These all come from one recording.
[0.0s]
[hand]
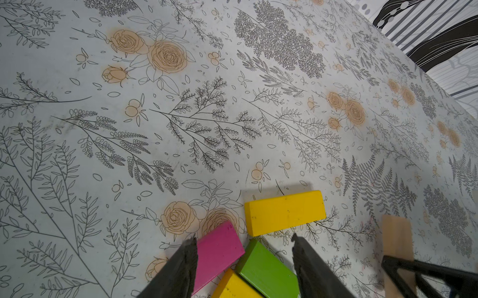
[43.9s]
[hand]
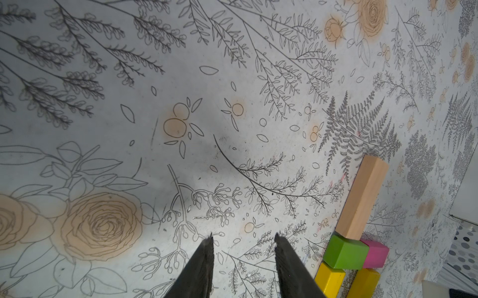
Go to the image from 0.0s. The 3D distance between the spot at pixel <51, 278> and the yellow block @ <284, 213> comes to 18.6 cm.
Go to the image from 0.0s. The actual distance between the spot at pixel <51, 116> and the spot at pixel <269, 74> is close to 22.4 cm.
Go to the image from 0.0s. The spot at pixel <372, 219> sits 22.7 cm from the camera.
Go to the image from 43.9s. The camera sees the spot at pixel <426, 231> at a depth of 33.1 cm.
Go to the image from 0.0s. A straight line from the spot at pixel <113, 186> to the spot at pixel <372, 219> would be 30.3 cm long.
